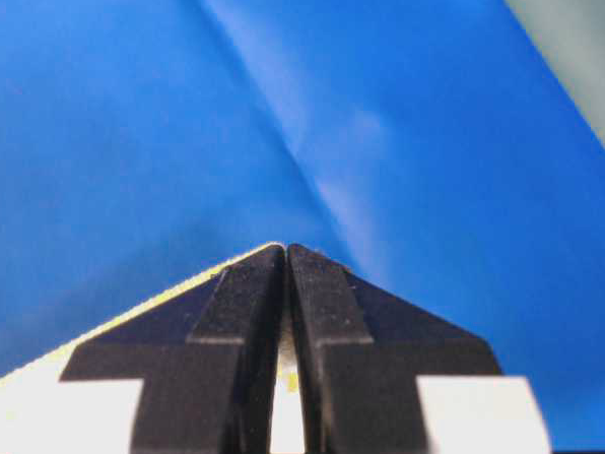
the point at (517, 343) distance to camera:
27.3 cm.
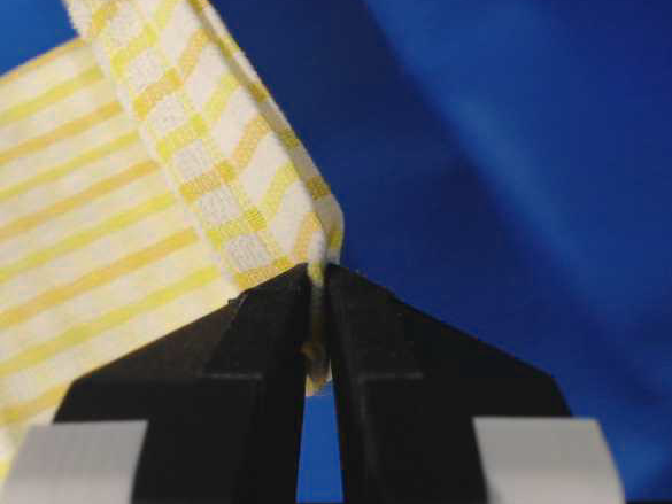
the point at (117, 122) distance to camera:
23.5 cm.
